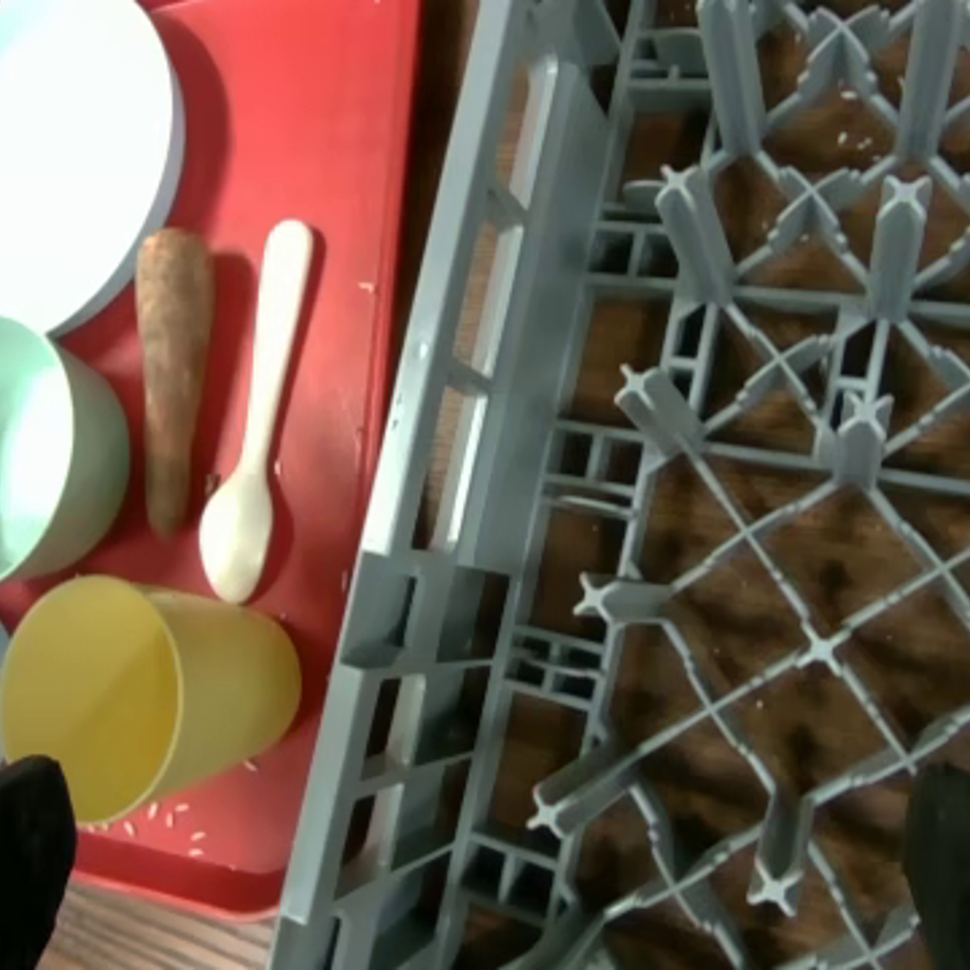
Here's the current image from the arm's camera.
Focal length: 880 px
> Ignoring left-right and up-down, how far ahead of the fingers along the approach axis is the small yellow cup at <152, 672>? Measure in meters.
Approximately 0.188 m.
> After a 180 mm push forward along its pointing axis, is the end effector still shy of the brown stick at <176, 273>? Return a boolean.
True
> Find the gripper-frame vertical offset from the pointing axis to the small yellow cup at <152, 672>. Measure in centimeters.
In the gripper frame, the vertical correction needed to align with the small yellow cup at <152, 672> is 12.3 cm down.
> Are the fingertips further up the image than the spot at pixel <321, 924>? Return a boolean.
True.
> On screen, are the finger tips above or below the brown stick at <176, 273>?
The finger tips appear below the brown stick at <176, 273> in the frame.
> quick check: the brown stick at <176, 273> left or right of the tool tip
The brown stick at <176, 273>? left.
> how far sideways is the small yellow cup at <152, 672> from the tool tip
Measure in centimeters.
12.3 cm left to line up with the small yellow cup at <152, 672>.
